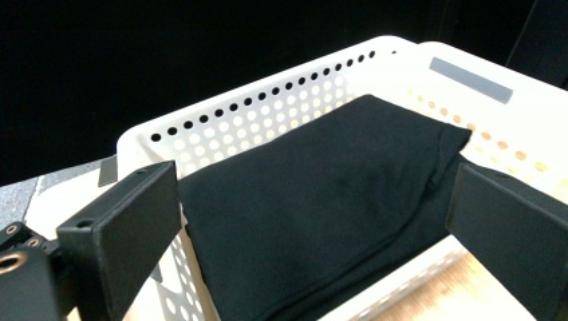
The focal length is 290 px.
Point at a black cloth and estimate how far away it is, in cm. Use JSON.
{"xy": [299, 209], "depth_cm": 22.4}
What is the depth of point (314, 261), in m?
0.187
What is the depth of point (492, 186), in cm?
6.8
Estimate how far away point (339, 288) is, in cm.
17.3
